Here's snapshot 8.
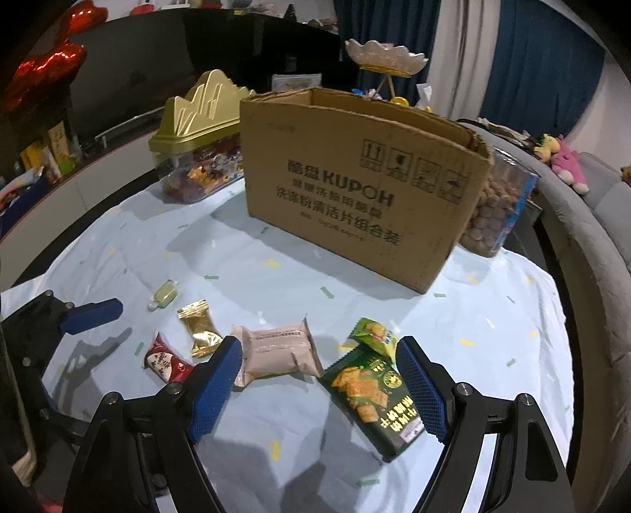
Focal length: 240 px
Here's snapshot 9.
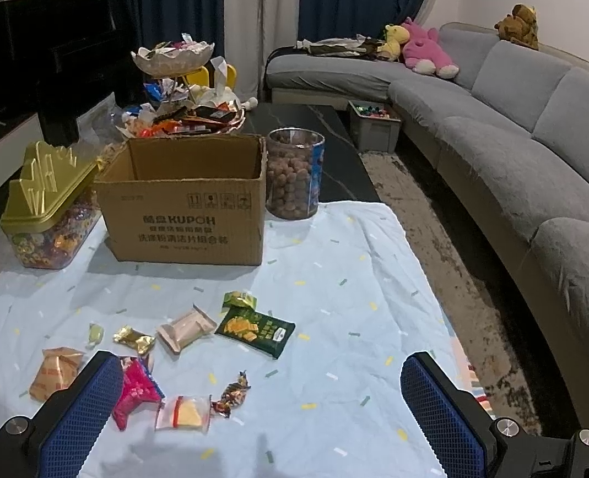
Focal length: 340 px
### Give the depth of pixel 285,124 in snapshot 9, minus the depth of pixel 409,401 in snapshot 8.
0.854 m.

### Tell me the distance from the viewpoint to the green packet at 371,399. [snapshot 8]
0.151 m.

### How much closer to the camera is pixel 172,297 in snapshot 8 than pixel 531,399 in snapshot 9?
0.517 m.

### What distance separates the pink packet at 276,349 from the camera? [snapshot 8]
0.157 m.

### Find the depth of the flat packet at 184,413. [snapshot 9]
0.308 m.

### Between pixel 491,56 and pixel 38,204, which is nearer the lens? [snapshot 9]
Pixel 38,204.

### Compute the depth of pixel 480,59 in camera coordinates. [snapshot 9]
1.779 m.

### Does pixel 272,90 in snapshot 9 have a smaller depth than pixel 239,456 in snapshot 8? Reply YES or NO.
NO.

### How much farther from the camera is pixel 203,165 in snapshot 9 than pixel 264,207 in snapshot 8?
0.274 m.

